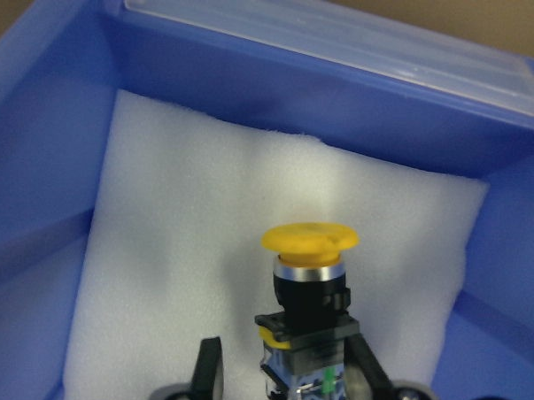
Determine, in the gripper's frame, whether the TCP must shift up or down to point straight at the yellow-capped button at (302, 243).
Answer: Up
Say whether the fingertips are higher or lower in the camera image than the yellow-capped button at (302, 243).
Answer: Lower
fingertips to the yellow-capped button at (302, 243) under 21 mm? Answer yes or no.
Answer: No
